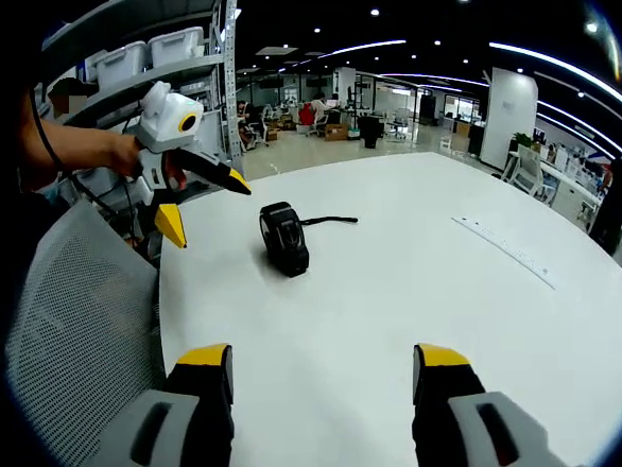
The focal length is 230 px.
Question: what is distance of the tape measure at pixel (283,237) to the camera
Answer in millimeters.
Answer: That's 277 mm.

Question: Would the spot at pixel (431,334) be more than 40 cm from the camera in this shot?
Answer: No

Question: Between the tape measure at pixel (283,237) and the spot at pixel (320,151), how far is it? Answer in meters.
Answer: Best guess: 3.885 m.

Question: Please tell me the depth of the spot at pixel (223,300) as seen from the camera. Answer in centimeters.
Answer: 27.2 cm or so.

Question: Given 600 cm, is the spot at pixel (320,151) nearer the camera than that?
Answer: Yes

